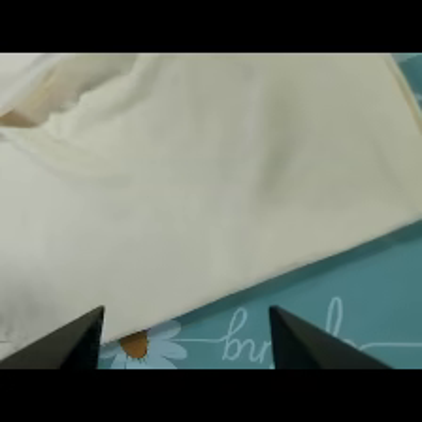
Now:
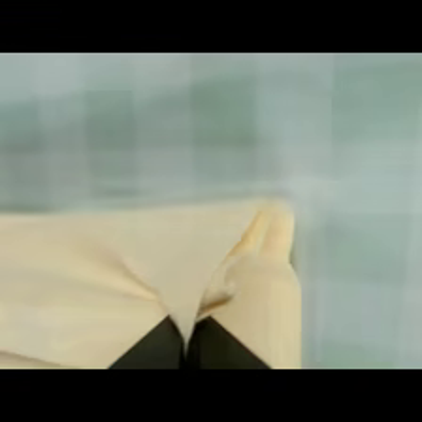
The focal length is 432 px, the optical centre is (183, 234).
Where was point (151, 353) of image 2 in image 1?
on the gripper
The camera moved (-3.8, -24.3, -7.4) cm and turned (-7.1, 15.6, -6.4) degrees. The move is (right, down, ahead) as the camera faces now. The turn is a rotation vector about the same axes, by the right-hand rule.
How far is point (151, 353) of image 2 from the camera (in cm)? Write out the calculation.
In image 1: it moves with the camera, so can't triangulate
Estimated depth ≈ 14.2 cm
